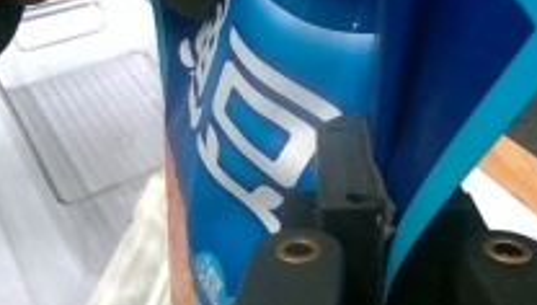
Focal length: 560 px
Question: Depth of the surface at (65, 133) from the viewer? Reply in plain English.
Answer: Maybe 51.6 cm.

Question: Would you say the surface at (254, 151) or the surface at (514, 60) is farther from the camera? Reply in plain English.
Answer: The surface at (254, 151), by depth.

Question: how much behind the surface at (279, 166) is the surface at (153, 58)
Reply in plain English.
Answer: It's 46.7 cm deeper.

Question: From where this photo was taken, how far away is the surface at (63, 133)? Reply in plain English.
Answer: Approximately 51.6 cm.

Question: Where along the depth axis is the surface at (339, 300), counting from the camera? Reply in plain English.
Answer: It's about 6.3 cm away.

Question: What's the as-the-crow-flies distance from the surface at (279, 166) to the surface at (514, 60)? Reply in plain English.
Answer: Straight line: 8.3 cm.

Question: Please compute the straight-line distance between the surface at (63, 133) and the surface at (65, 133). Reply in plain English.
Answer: Best guess: 0.2 cm.

